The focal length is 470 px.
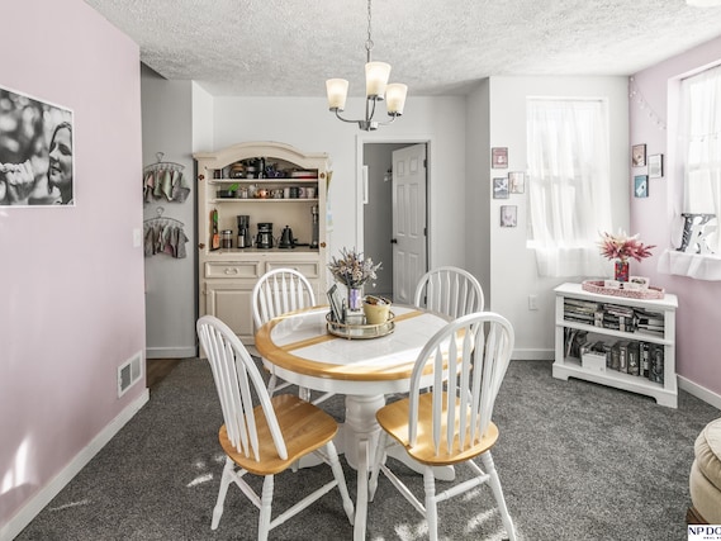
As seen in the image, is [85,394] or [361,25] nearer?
[85,394]

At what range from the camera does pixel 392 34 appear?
9.80 ft

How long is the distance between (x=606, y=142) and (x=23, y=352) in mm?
4322

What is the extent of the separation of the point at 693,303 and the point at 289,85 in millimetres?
3618

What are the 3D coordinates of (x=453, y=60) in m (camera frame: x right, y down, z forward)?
(0.69, -1.58, 3.53)

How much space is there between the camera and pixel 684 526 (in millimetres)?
1934

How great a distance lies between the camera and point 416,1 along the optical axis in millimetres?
2525

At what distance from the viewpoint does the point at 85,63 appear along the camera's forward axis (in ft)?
7.88

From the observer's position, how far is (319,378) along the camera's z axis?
1.74 m

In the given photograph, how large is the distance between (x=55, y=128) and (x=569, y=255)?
3795 millimetres

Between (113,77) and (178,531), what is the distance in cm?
247

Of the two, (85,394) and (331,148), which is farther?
(331,148)

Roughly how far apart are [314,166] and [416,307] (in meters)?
1.93

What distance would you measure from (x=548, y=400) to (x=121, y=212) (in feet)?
10.0

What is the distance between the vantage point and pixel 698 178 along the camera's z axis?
3392 millimetres

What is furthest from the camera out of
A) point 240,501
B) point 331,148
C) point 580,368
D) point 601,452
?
point 331,148

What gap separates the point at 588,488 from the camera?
2209 millimetres

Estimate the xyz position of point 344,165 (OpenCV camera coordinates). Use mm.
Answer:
(-168, -1051, 4661)

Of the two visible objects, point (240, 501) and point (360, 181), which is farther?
point (360, 181)

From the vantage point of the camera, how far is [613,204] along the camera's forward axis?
4056 mm

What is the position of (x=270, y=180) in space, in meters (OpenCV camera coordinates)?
(-0.81, -0.81, 4.19)

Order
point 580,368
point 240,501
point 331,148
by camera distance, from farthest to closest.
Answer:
point 331,148 > point 580,368 > point 240,501

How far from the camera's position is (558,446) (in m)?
2.60
